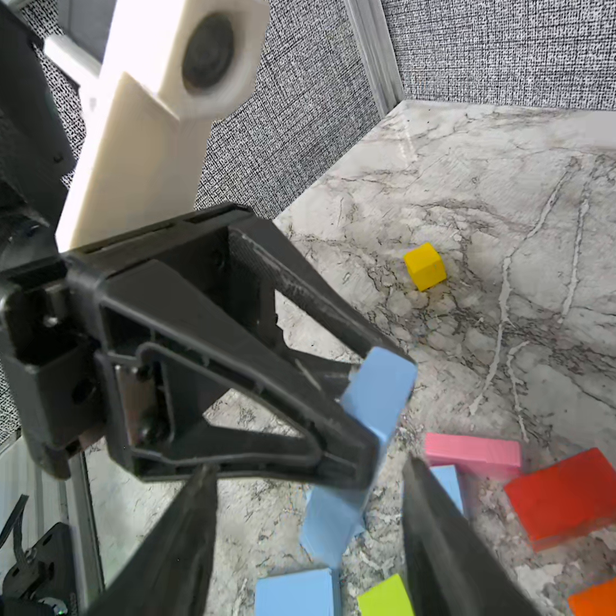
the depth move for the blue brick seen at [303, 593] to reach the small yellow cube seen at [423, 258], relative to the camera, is farther
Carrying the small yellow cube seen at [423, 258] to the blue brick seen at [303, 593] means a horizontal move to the left in the frame.
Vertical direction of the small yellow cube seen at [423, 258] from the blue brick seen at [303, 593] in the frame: up
